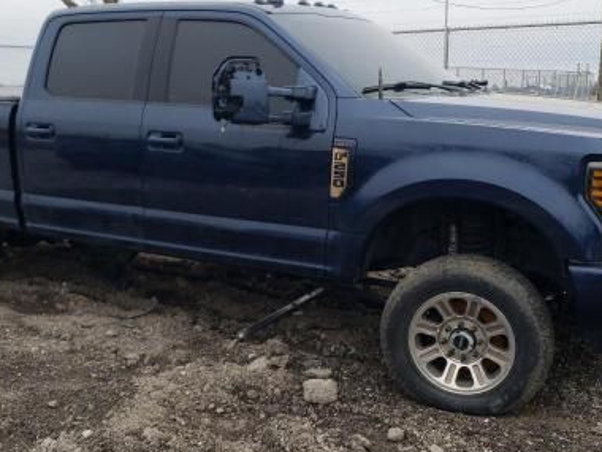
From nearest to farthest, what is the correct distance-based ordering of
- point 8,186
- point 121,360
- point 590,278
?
point 590,278
point 121,360
point 8,186

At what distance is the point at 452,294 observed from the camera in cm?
389

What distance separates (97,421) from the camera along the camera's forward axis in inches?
149

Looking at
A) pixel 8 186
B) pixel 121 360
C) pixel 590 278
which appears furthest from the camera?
pixel 8 186

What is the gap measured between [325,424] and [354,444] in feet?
0.89

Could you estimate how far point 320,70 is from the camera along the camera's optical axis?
430 cm

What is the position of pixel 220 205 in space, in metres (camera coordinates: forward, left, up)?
(4.54, 0.44, 0.11)

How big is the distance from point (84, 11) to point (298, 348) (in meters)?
2.54

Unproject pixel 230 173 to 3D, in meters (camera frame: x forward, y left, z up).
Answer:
(4.46, 0.38, 0.28)

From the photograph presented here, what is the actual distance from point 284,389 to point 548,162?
5.50 ft

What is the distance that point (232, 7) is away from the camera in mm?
4653

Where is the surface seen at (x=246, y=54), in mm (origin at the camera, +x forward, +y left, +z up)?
(4581, 305, 950)

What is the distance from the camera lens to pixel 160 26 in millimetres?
4871

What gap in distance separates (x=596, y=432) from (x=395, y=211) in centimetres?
137

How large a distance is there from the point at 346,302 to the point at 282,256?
126 cm

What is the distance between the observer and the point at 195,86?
469 centimetres

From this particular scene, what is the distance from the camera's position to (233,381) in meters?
4.20

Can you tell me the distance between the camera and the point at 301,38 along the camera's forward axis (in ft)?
14.6

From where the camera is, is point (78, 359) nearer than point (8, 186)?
Yes

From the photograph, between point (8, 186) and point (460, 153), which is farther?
point (8, 186)

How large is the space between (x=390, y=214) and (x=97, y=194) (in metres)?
1.91

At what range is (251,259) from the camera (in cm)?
453

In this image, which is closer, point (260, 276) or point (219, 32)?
point (219, 32)
